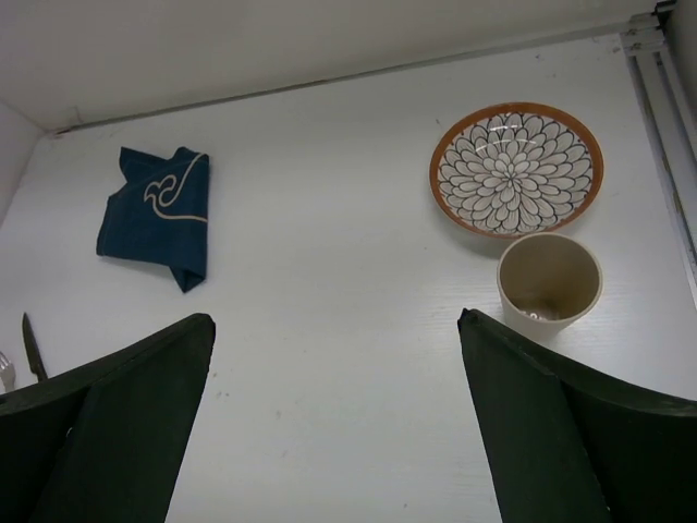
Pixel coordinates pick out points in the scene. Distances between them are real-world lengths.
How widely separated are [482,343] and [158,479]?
0.305 feet

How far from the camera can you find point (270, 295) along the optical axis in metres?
0.595

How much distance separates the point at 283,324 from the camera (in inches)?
22.57

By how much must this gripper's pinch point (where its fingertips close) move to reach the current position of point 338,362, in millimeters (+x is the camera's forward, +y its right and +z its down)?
(383, -10, 101)

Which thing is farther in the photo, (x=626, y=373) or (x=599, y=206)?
(x=599, y=206)

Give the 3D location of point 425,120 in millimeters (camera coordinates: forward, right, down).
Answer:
(641, 112, -215)

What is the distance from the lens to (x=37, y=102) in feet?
2.769

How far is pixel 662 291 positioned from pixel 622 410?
19.82 inches

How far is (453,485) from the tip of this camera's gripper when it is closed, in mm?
384

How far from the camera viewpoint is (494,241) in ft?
1.767

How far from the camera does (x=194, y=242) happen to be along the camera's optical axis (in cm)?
64.1

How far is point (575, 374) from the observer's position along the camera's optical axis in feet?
0.285

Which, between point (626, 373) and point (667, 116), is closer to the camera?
point (626, 373)

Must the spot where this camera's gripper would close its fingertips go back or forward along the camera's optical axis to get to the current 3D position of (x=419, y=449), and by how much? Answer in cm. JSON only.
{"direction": "forward", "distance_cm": 32.1}

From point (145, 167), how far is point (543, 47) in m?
0.667

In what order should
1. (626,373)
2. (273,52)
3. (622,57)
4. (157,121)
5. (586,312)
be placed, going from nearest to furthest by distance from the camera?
(586,312)
(626,373)
(622,57)
(273,52)
(157,121)

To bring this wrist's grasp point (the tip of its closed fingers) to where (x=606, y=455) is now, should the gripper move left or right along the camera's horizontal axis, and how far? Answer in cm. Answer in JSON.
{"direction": "right", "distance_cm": 4.4}

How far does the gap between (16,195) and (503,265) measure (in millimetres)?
929

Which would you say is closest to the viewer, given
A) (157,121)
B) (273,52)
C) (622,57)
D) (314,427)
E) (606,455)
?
(606,455)

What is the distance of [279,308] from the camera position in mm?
584

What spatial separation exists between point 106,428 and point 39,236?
2.849 ft

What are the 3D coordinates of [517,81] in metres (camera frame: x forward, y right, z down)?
(0.625, 0.245, -0.269)

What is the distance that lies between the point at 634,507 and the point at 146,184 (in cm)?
76.5

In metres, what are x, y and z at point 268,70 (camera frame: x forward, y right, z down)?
(0.734, -0.141, -0.333)

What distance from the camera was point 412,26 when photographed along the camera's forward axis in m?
0.645

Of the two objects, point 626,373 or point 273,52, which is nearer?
point 626,373

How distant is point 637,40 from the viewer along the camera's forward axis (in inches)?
23.70
